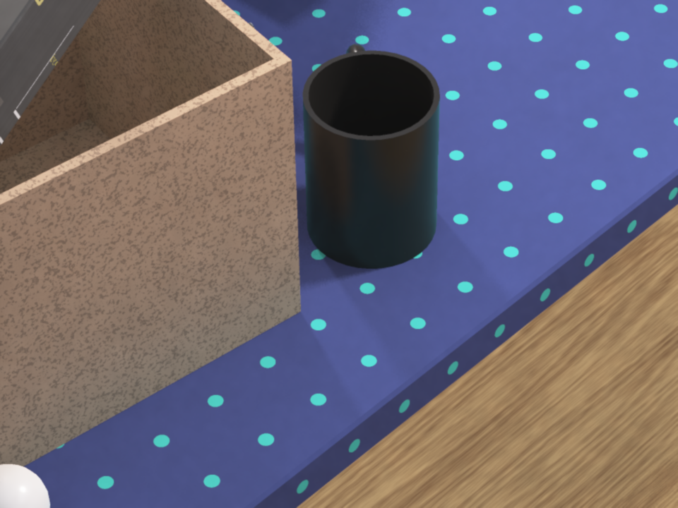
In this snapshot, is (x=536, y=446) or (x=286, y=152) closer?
(x=286, y=152)

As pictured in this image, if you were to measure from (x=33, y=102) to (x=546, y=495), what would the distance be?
0.922 metres

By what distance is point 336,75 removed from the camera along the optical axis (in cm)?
113.0

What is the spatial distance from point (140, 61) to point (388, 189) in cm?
14.9

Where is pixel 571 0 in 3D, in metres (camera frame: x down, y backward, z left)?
(-0.154, -1.304, -0.141)

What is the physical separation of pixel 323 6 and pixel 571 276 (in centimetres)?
25.4

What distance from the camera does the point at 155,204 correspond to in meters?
1.001

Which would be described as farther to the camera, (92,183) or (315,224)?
(315,224)

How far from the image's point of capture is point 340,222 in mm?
1126

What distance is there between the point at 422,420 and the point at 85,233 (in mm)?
1099

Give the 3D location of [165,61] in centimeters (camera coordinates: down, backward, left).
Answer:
(-9.9, -110.5, 8.9)

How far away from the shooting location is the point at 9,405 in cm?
101.7

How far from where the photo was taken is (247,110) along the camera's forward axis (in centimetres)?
100.3

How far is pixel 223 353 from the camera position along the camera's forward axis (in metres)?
1.101

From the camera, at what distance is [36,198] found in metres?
0.947

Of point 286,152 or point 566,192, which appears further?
point 566,192

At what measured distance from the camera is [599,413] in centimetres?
205.3
